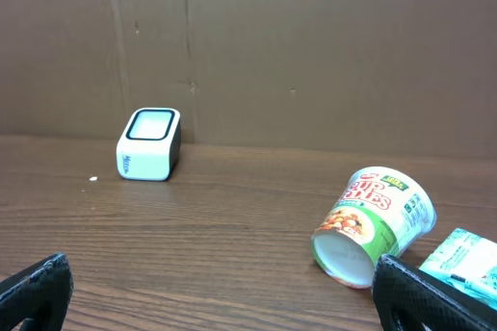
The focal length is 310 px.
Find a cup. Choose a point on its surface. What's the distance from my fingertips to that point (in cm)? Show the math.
Where the fingertips would meet: at (220, 271), depth ~ 9.5 cm
Cup: at (382, 215), depth ~ 29.9 cm
Forward = object depth - fingertip depth = 29.9 - 9.5 = 20.4 cm
Right of the fingertips ~ 15.6 cm
Down from the fingertips ~ 2.2 cm
Distance = sqrt(forward**2 + right**2 + down**2) = sqrt(20.4**2 + 15.6**2 + 2.2**2) = 25.8 cm
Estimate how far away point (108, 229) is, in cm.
40.4
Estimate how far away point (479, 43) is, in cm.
49.1
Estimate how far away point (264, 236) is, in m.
0.39
